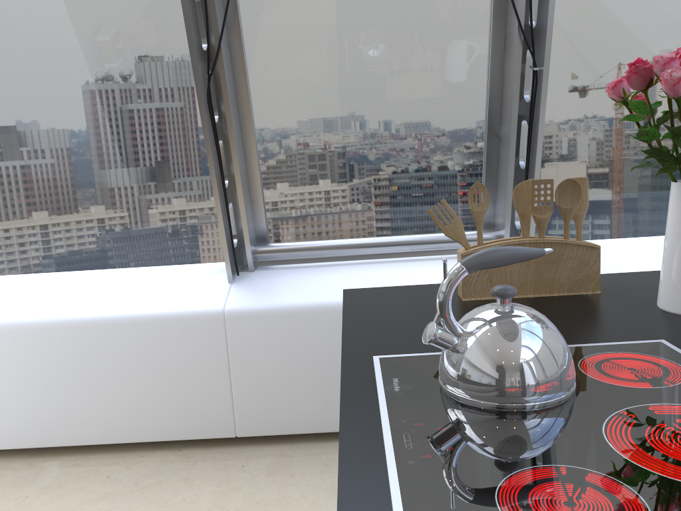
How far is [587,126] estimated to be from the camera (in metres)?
2.69

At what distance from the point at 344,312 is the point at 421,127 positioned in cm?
145

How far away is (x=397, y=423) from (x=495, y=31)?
2.09 metres

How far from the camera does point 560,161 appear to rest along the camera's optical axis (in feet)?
9.06

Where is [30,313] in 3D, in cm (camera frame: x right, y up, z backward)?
(-135, -25, -257)

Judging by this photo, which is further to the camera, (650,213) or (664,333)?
(650,213)

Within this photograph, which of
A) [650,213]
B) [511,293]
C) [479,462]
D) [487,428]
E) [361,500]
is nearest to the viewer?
[361,500]

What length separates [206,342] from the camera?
252 centimetres

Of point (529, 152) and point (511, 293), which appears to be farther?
point (529, 152)

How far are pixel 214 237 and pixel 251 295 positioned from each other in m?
0.49

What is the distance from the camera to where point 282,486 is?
228 cm

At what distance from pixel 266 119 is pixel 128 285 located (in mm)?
997

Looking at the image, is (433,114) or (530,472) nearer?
(530,472)

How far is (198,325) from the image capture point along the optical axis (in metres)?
2.50

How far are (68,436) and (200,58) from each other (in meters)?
1.72

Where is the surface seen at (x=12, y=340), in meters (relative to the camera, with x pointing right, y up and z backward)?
(-1.41, -0.37, -2.53)

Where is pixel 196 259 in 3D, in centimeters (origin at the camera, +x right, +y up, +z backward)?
(-73, -2, -298)

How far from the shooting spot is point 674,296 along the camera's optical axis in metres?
1.29

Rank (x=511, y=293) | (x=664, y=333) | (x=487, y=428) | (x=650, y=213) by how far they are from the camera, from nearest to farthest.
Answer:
(x=487, y=428)
(x=511, y=293)
(x=664, y=333)
(x=650, y=213)

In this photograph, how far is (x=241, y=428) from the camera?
102 inches

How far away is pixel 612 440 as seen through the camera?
77 cm

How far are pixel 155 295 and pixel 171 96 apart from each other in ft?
2.91

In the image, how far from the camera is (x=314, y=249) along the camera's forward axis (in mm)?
2792
